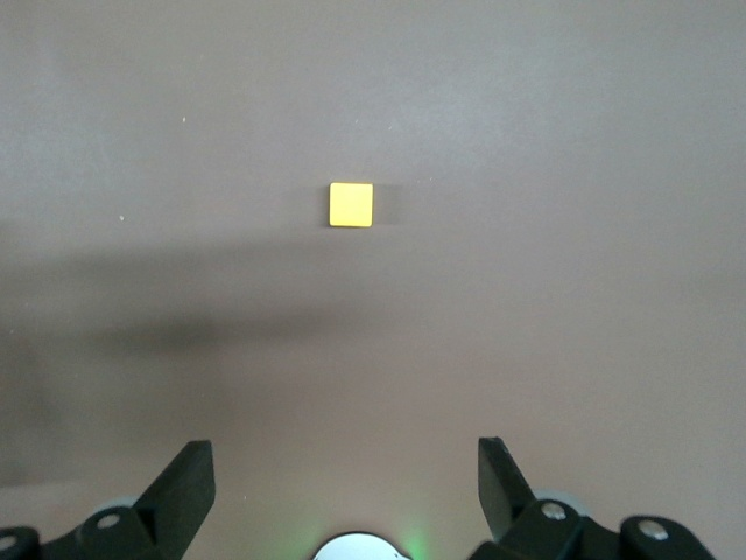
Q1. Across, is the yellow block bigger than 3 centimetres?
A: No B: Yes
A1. B

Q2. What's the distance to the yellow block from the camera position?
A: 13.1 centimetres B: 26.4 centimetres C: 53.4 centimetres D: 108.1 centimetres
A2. C

